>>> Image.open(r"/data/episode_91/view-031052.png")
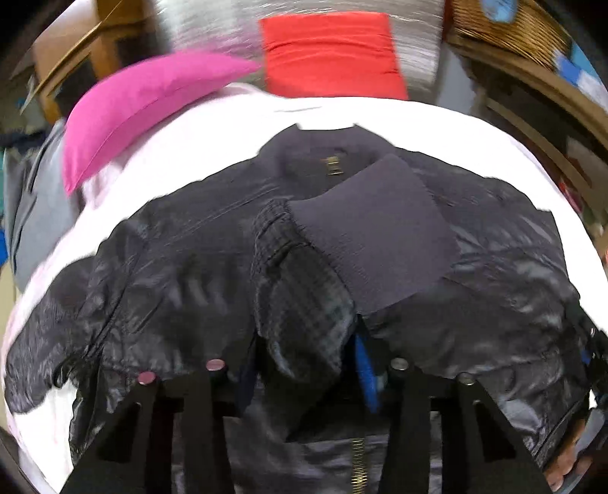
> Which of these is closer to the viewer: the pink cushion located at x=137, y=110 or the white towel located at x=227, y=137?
The pink cushion.
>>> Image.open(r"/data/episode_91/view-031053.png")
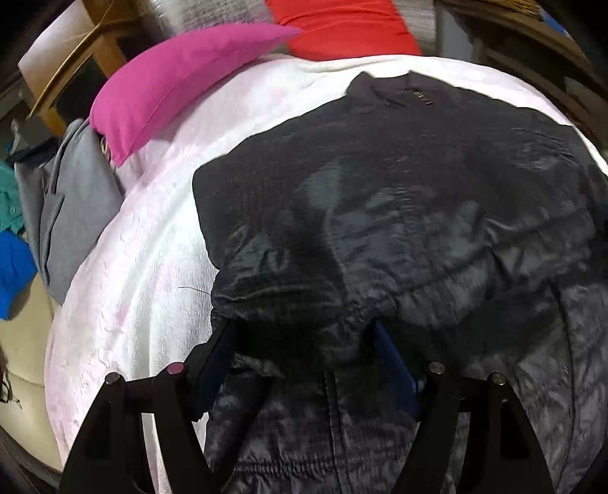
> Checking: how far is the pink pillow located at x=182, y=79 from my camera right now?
24.1 centimetres.
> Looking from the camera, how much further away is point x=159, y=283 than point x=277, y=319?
8.3 centimetres.
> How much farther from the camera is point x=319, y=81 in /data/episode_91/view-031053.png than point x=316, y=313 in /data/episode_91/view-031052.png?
24.1 centimetres.
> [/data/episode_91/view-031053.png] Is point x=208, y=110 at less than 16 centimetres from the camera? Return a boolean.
False
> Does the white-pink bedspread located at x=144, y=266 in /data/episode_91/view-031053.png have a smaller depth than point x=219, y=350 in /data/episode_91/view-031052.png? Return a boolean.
False
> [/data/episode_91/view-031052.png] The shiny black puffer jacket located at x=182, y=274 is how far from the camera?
17.6 centimetres.
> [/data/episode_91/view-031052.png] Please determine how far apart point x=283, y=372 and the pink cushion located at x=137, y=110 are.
40.1 centimetres.
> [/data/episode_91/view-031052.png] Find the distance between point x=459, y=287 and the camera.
14.6 centimetres.
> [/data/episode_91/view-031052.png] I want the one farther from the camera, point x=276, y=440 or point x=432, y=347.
Point x=432, y=347.
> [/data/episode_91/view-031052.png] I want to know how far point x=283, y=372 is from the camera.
9.7 centimetres.
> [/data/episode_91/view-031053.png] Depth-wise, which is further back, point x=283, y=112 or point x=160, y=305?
Point x=283, y=112.
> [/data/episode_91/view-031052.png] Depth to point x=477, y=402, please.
5.0 centimetres.
